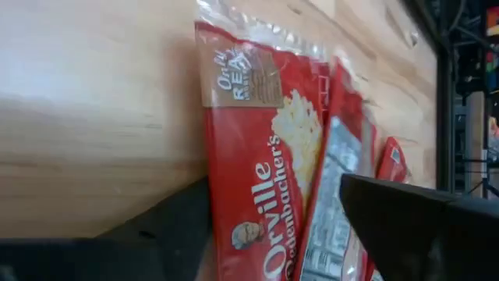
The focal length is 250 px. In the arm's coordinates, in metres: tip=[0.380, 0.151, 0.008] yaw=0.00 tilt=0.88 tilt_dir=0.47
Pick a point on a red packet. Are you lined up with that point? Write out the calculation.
Red packet: pixel (256, 156)
Going straight down, the gripper lands at: (275, 187)
Error right in the image ≈ -0.017 m
Error up in the image ≈ 0.015 m
Image right, in the arm's axes = (cos(yaw), sin(yaw)) = (cos(0.00), sin(0.00)) = (1.000, 0.000)
Image up, in the arm's axes = (-sin(yaw), cos(yaw)) = (0.000, 1.000)
Move = error right × image right + error up × image up = -0.017 × (1.000, 0.000) + 0.015 × (0.000, 1.000) = (-0.017, 0.015) m
New position = tip + move = (0.380, 0.151) + (-0.017, 0.015) = (0.363, 0.166) m
Length of the move = √((-0.017)² + 0.015²) = 0.023 m
Lined up (within 0.02 m)? 0.023 ≥ 0.02, so no
